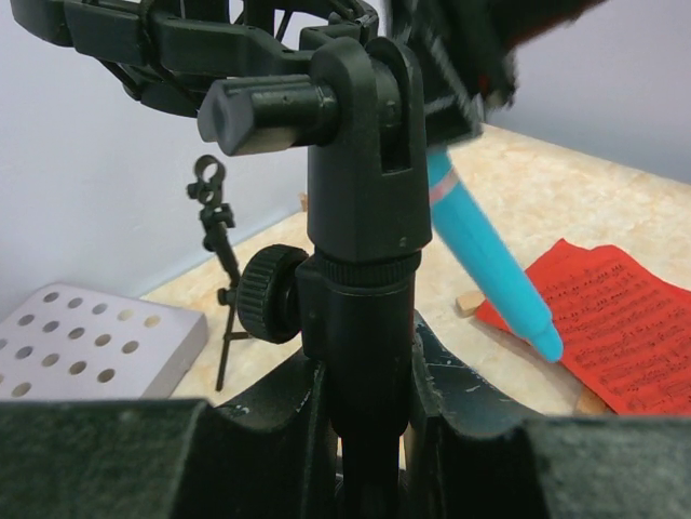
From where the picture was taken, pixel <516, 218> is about 72 cm away.
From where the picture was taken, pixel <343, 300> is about 9 cm away.
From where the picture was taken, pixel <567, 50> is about 83 cm away.
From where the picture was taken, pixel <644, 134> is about 78 cm away.
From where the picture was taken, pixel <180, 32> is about 10 cm away.
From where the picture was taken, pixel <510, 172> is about 82 cm away.
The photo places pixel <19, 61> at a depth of 56 cm.
